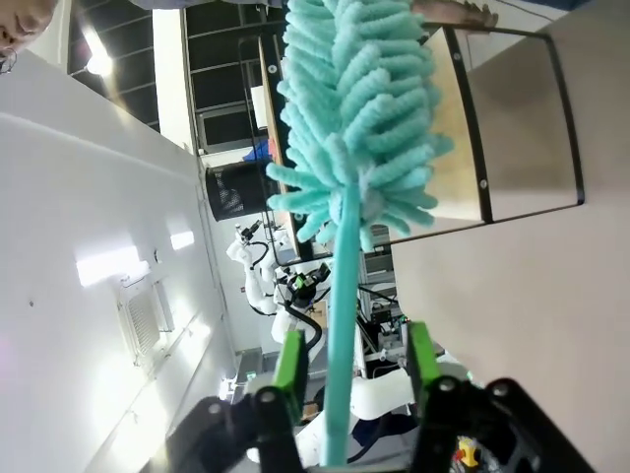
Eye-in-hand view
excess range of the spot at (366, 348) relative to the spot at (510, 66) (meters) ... 1.93
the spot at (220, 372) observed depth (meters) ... 4.86
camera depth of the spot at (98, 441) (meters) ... 1.75
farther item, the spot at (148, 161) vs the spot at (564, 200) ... spot at (148, 161)
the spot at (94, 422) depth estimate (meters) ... 1.79
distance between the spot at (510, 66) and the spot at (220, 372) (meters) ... 5.17
